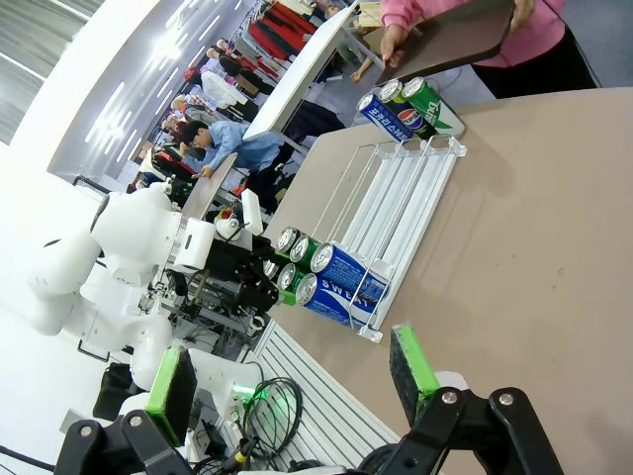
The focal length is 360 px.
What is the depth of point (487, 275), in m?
0.460
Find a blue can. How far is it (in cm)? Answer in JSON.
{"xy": [319, 296], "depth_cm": 53.3}
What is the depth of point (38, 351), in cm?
284.7
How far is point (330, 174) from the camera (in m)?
1.002
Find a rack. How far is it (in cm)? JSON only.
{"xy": [379, 228], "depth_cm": 69.9}
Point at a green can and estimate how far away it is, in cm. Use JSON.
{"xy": [418, 93], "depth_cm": 57.6}
